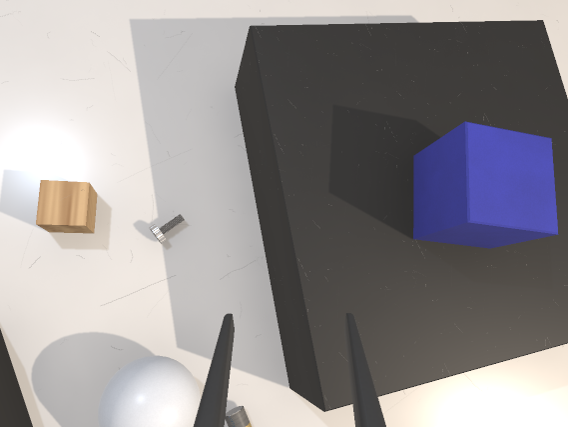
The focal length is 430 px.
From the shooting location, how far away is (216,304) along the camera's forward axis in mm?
314

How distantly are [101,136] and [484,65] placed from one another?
0.285m

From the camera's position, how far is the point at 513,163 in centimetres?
23.3

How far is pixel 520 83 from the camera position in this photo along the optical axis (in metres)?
0.320

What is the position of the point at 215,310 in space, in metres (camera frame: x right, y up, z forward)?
(-0.050, -0.070, 0.313)

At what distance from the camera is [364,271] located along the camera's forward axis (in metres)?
0.260

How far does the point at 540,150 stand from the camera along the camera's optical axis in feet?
0.786

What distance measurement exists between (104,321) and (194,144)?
0.468 feet

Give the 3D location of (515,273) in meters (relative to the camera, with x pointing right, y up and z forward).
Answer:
(0.153, -0.040, 0.284)

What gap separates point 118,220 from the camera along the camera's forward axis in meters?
0.311

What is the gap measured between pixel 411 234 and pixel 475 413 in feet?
0.581

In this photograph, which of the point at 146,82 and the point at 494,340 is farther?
the point at 146,82

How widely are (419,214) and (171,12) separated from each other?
0.256m

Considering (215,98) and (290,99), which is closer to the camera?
(290,99)

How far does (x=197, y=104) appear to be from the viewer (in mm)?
344

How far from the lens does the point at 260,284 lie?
325 millimetres

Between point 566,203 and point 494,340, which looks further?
point 566,203
